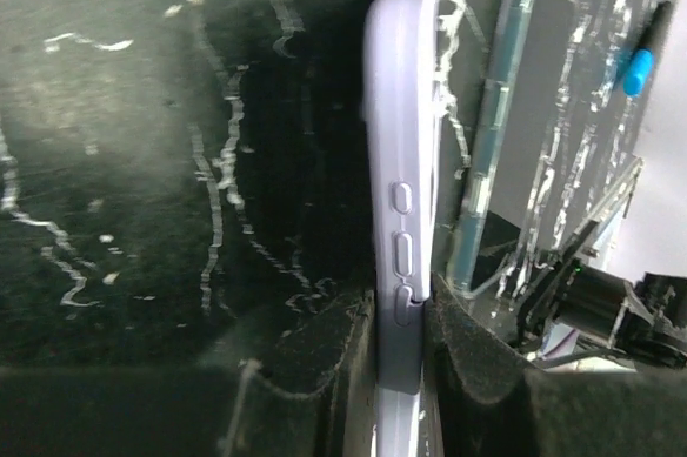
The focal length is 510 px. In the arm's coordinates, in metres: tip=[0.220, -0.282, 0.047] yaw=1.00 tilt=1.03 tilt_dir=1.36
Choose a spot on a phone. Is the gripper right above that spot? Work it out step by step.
Phone: pixel (539, 8)
Where the gripper would land: (324, 249)
Gap right in the image ≈ 0.129 m
Gap up in the image ≈ 0.054 m
Image right, in the arm's axes = (cos(yaw), sin(yaw)) = (cos(1.00), sin(1.00)) = (0.540, 0.841)
Image up, in the arm's axes = (-sin(yaw), cos(yaw)) = (-0.841, 0.540)
Move = gap right * image right + gap up * image up = 0.129 * (0.540, 0.841) + 0.054 * (-0.841, 0.540) = (0.024, 0.138) m
Goal = tip + move = (0.220, -0.282) + (0.024, 0.138) = (0.244, -0.144) m
Length of the move = sqrt(0.024^2 + 0.138^2) = 0.140 m
Lined up (within 0.02 m)? 0.140 >= 0.02, so no
